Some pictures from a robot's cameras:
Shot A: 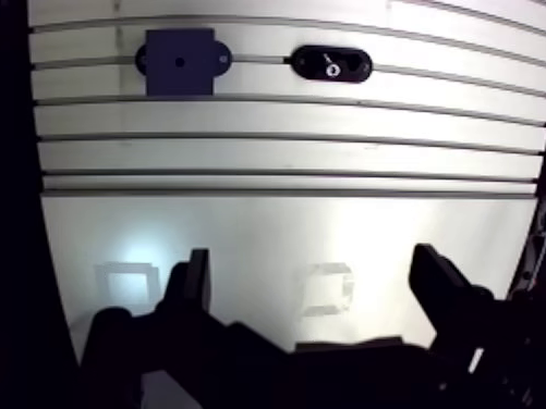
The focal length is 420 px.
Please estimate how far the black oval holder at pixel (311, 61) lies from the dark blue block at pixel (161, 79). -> 0.186m.
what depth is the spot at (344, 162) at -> 0.570m.
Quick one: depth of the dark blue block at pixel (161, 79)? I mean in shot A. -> 0.429m.
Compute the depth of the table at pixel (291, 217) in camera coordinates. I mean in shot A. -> 0.582m.
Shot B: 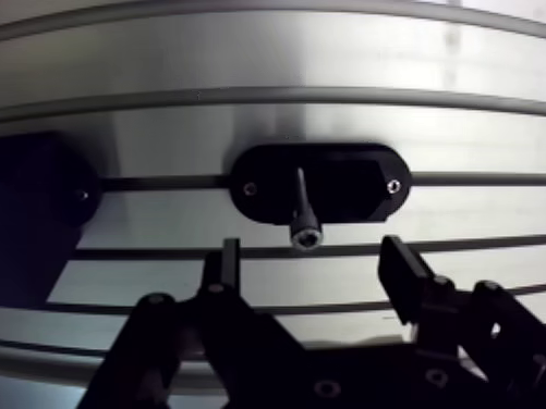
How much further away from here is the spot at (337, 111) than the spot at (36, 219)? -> 0.035m.
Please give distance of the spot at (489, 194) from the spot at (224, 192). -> 0.172m.
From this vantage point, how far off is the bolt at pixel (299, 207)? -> 0.203m.
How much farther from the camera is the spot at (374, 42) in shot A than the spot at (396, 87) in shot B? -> 0.293m.
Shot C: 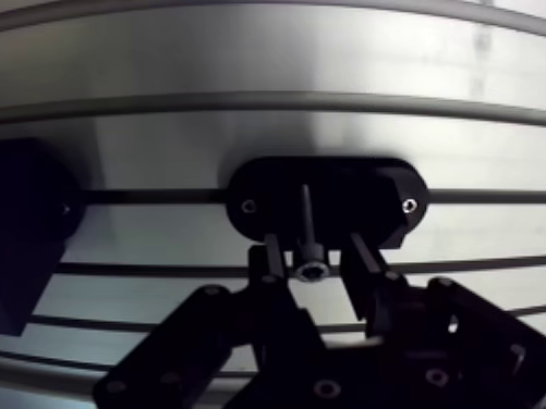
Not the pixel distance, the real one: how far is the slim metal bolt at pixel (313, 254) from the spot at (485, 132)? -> 0.116m.
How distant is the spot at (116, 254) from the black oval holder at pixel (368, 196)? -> 0.143m.
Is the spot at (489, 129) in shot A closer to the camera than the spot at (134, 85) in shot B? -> No.
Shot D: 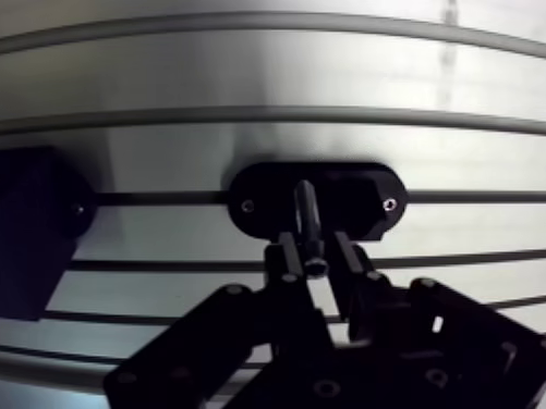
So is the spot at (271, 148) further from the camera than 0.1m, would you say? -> Yes.
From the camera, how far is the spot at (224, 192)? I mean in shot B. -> 0.241m.
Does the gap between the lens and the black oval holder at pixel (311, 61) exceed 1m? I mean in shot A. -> No.
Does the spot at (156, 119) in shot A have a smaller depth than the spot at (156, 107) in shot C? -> No.
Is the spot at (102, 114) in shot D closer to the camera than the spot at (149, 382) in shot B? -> No.
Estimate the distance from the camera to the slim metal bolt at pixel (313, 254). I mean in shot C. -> 0.170m.
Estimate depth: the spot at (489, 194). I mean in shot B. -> 0.251m.
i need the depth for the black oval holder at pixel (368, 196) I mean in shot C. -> 0.198m.
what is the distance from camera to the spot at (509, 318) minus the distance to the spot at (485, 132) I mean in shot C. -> -0.084m.
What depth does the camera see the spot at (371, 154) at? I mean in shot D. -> 0.232m.
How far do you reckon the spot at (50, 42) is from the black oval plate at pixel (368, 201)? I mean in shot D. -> 0.200m.
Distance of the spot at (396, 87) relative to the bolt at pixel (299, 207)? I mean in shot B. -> 0.086m.
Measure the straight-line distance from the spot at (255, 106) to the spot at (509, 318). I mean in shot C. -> 0.141m.
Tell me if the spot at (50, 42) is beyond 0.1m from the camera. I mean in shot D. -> Yes.
